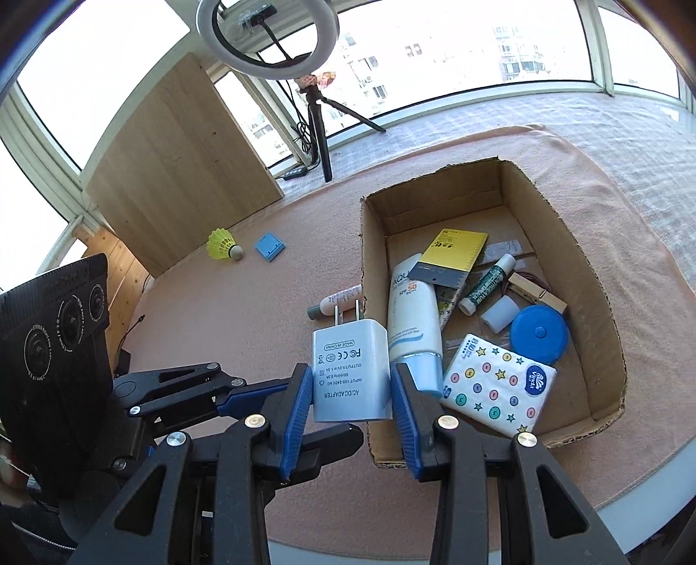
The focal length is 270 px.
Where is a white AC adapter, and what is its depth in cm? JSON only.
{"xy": [351, 352], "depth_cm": 11.7}
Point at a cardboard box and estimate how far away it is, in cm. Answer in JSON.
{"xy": [489, 197], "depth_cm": 25.6}
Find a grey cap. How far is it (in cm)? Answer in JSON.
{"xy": [315, 312], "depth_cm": 29.0}
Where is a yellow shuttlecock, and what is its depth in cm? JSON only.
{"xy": [221, 242], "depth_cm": 45.8}
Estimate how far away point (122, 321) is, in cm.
62.5
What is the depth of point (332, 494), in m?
0.188
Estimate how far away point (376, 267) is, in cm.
24.7
